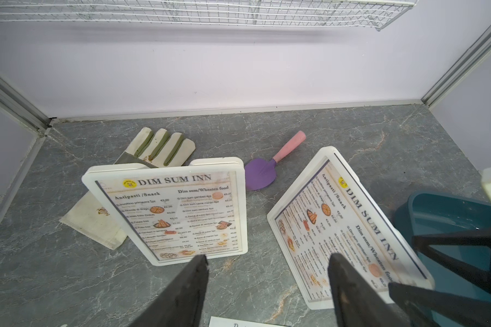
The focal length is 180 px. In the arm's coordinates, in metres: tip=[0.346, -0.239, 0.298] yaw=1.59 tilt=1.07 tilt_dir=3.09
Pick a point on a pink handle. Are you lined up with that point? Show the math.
Pink handle: at (290, 146)
Going straight down, the gripper lands at: (246, 285)
Error right in the picture ≈ 0.097 m
Error up in the picture ≈ 0.280 m
Picture right, in the arm's axes = (cos(yaw), sin(yaw)) = (cos(1.59), sin(1.59)) = (-0.019, 1.000)
Picture up, in the arm's axes = (-sin(yaw), cos(yaw)) = (-1.000, -0.019)
Move = error right × picture right + error up × picture up = 0.097 × (-0.019, 1.000) + 0.280 × (-1.000, -0.019) = (-0.282, 0.092) m
New position = tip + move = (0.346, -0.239) + (-0.282, 0.092) = (0.064, -0.147) m
Distance to move = √((-0.282)² + 0.092²) = 0.297 m
Lined up (within 0.02 m)? 0.297 ≥ 0.02, so no
